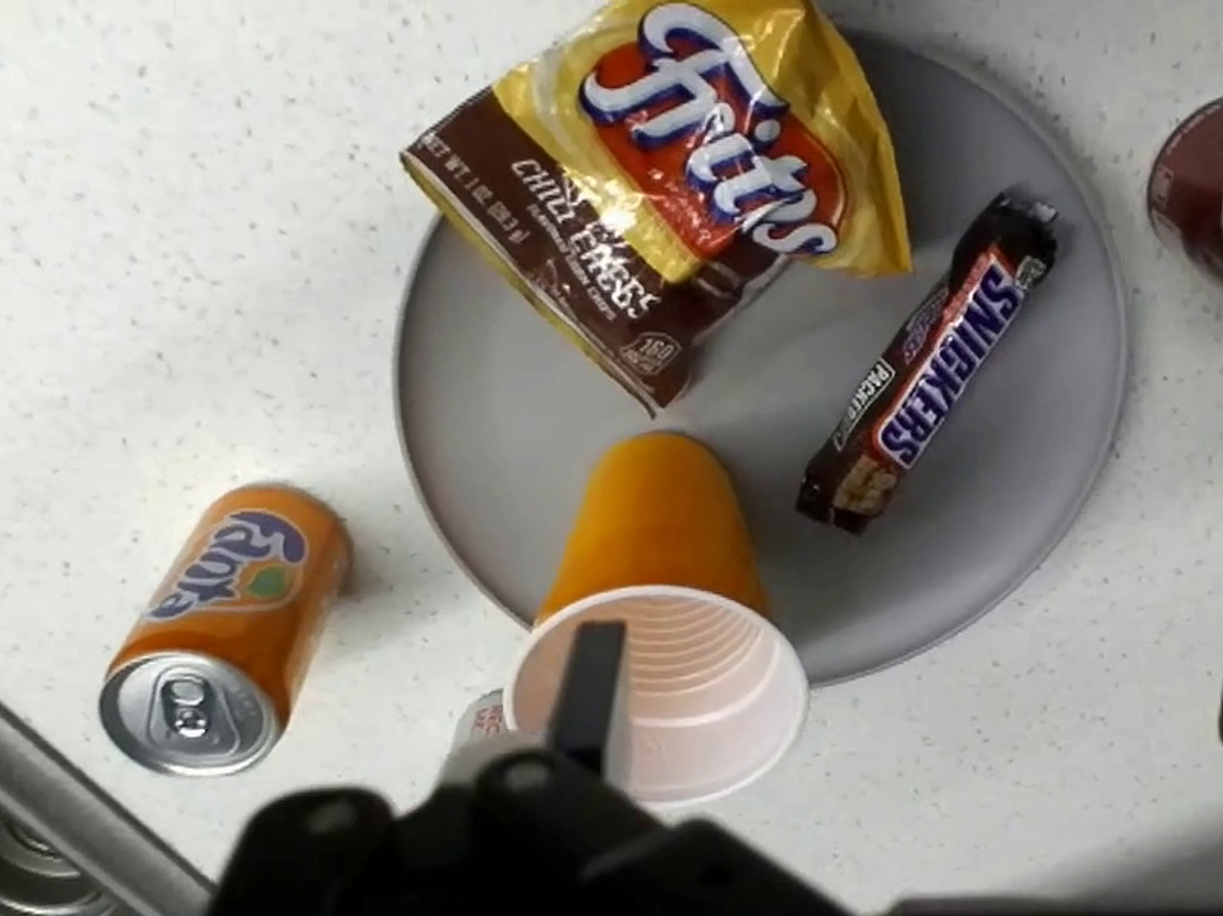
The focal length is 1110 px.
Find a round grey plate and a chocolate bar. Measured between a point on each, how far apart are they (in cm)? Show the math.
Round grey plate: pixel (517, 412), depth ≈ 41.2 cm
Chocolate bar: pixel (922, 374), depth ≈ 38.2 cm
Offset across the image ≈ 14.6 cm
Depth offset = 41.2 − 38.2 = 3.0 cm
Distance = √(offset across the image² + depth offset²) = √(14.6² + 3.0²) = 14.9 cm
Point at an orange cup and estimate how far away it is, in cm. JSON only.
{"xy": [658, 559], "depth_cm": 32.7}
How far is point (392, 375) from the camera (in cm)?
38.5
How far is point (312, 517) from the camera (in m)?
0.416
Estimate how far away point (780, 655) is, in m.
0.337
